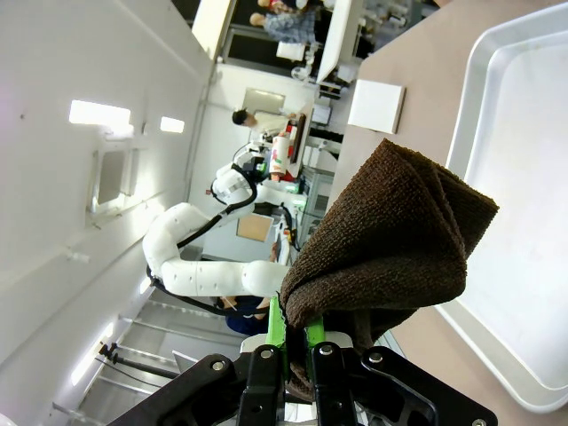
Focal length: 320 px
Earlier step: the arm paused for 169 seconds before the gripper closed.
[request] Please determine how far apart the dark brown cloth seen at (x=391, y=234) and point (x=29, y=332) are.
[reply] Roughly 2.65 m
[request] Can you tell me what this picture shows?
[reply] A robot gripper with green fingertips holds a dark brown cloth near a white tray on a table, with a white robot arm and people in the room behind.
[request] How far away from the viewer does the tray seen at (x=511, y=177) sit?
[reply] Roughly 0.29 m
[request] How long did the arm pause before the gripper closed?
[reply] It paused for 169 seconds.
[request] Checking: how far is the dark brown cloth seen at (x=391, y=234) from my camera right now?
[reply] Roughly 0.12 m
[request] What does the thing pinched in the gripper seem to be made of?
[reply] It looks like a soft, textured terry fabric.
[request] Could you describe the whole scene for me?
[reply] The view is turned sideways in a bright indoor room with a white ceiling and lit panels. In front, a black gripper with green tips pinches a brown cloth beside a tabletop holding a white tray. Farther back are a white robot arm, several people and assorted equipment.
